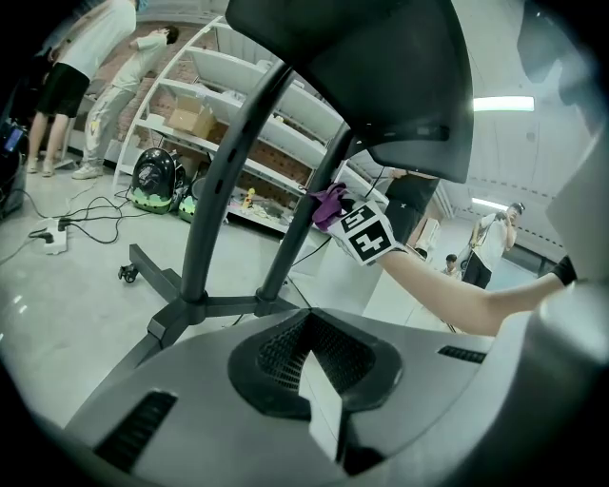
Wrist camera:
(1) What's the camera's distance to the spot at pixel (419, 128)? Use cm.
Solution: 17.8cm
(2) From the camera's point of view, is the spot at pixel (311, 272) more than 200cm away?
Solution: no
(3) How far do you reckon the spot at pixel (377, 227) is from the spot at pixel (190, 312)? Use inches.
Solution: 14.8in
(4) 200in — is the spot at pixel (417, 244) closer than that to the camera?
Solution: yes
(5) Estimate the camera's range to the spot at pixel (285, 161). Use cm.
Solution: 178.2cm
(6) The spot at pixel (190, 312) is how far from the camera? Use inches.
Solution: 9.0in
